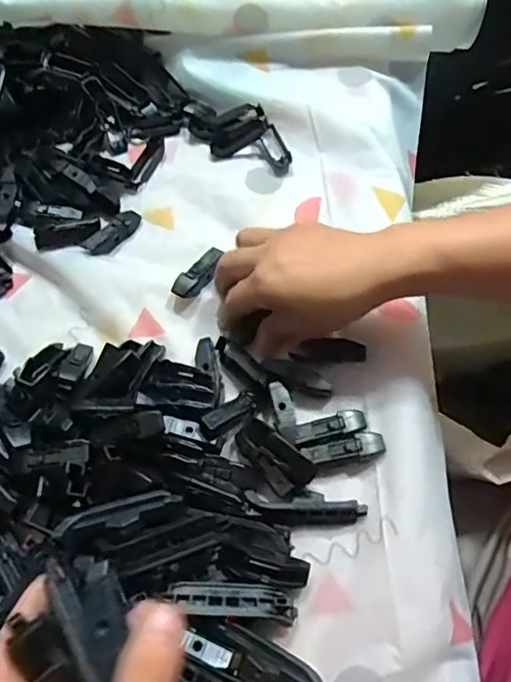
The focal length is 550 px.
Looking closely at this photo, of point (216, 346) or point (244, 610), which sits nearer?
point (244, 610)

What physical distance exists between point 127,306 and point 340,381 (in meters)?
0.173

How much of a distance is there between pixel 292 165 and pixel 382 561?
321 mm

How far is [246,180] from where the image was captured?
1.548 ft

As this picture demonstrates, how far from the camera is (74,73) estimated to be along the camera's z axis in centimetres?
51.3

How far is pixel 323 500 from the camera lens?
0.347 meters

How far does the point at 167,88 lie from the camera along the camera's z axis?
20.14 inches

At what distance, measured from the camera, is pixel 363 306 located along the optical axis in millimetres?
344

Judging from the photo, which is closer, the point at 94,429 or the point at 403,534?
the point at 403,534

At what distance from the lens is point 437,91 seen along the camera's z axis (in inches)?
34.62

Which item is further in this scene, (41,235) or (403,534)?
(41,235)

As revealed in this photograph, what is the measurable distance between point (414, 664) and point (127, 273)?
330 millimetres

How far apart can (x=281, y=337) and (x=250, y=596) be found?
0.163 meters

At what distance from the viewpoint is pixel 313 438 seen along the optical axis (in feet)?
1.189

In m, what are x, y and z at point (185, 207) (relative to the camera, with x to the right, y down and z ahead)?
(-0.060, -0.114, 0.474)

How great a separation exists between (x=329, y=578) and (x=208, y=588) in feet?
0.237

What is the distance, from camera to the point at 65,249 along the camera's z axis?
0.453 metres

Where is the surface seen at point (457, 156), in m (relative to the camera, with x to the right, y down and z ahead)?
(0.385, -0.352, 1.046)

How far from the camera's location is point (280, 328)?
1.241ft

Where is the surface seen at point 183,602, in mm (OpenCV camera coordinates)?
(-40, 146, 314)

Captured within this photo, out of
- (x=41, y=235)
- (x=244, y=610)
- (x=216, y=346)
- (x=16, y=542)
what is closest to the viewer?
(x=244, y=610)

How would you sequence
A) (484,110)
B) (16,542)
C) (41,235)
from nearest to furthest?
(16,542)
(41,235)
(484,110)

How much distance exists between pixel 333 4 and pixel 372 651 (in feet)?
1.650
